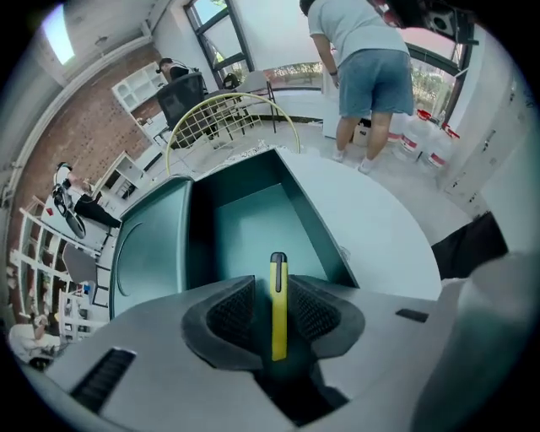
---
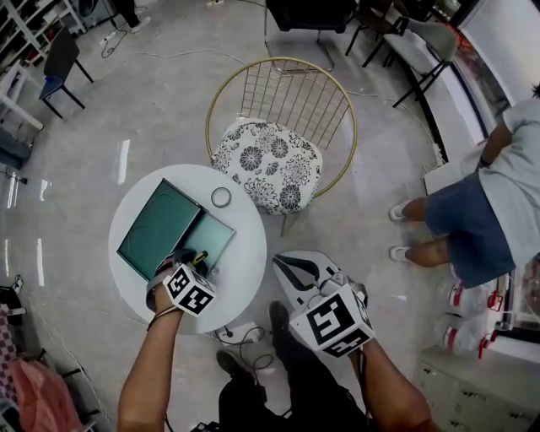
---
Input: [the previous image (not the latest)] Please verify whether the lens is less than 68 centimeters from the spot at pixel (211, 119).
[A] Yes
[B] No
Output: B
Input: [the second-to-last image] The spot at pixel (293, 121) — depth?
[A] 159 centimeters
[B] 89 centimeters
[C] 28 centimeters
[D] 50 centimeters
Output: A
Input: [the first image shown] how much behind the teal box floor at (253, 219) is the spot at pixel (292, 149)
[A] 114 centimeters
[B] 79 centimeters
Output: A
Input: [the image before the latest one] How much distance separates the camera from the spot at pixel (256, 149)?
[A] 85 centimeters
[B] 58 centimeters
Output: B
